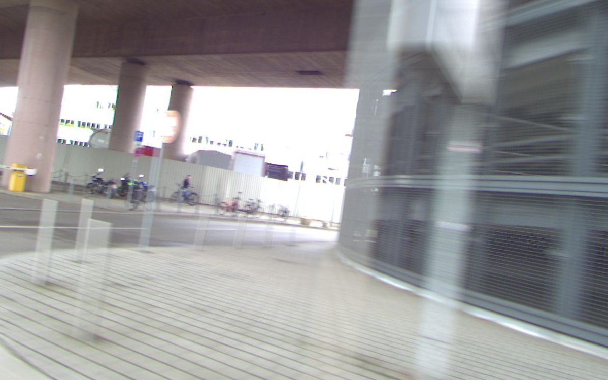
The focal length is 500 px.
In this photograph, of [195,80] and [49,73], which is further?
[195,80]

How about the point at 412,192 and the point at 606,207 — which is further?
the point at 412,192

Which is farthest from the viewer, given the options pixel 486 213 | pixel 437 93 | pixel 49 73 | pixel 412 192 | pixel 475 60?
pixel 49 73

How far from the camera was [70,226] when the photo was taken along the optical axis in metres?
13.2

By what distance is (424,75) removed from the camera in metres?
3.33

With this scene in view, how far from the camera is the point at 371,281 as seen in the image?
1047 cm

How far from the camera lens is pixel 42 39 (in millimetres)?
20898

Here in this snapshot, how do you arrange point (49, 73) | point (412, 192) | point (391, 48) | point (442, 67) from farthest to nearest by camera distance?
point (49, 73) → point (412, 192) → point (442, 67) → point (391, 48)

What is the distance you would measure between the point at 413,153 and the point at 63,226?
9.23m

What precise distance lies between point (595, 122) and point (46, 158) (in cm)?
2092

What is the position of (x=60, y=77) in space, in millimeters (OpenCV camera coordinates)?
(-10894, -4837, 21496)

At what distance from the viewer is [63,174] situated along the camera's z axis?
3217 cm

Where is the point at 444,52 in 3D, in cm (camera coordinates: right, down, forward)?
(79, -76, 291)

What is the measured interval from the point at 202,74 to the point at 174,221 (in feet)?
54.1

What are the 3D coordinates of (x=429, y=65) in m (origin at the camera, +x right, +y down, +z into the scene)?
(0.75, -0.73, 3.10)

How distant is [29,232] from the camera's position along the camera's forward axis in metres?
10.8

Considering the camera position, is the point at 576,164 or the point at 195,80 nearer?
the point at 576,164

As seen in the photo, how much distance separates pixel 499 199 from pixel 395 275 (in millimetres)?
2668

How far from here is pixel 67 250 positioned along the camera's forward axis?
915cm

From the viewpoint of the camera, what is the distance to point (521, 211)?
325 inches

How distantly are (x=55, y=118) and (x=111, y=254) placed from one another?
51.4 feet

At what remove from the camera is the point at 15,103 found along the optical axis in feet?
68.9

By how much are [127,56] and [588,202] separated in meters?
31.8
